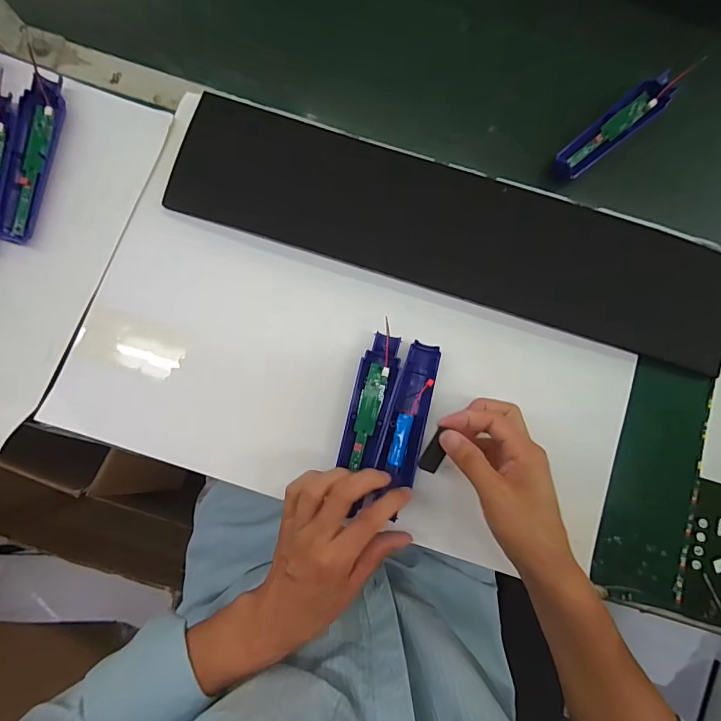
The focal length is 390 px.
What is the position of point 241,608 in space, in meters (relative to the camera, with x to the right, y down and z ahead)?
(-0.096, 0.200, 0.317)

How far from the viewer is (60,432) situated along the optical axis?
1.227ft

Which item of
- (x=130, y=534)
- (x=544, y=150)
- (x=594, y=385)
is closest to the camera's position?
(x=594, y=385)

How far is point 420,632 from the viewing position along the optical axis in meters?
0.342

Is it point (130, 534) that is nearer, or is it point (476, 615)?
point (476, 615)

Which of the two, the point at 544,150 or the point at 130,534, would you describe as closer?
the point at 544,150

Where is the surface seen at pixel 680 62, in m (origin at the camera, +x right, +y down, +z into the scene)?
(0.389, -0.363, 0.478)

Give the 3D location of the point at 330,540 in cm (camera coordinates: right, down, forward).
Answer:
(-2.3, 13.6, 29.7)

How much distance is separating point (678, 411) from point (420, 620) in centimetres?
33.5

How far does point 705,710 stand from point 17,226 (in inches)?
56.60

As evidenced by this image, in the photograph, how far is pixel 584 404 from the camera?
402 millimetres

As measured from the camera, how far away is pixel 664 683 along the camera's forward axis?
843mm

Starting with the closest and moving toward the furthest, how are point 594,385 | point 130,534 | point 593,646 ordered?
point 593,646
point 594,385
point 130,534

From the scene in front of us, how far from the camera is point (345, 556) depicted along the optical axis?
11.64 inches

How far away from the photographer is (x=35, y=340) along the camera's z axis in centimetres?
37.9

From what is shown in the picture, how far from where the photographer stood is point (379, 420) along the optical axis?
14.95 inches

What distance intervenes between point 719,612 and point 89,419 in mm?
650

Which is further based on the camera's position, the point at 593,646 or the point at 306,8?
the point at 306,8

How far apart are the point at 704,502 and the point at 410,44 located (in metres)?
0.600

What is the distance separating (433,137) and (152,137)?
0.317 metres

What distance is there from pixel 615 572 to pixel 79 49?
0.778m

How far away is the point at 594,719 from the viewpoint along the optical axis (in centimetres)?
29.6

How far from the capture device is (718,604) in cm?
38.5
